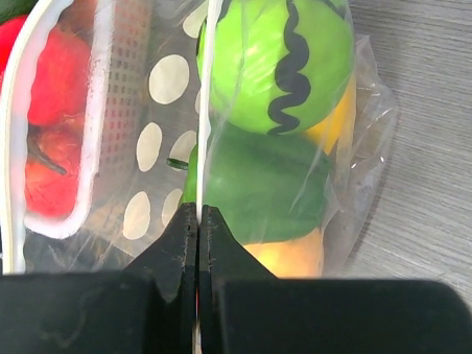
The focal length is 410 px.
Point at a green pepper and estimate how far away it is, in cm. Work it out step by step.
Position in the image: (265, 181)
Opposite edges: (256, 243), (273, 135)
Apparent size = sqrt((273 - 256)**2 + (243 - 135)**2) = 109 px
Actual size ~ 6.1 cm
Depth = focal length * actual size / apparent size = 410 * 6.1 / 109 = 22.9 cm
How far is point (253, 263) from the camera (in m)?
0.090
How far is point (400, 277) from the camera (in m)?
0.305
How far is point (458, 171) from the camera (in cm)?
28.2
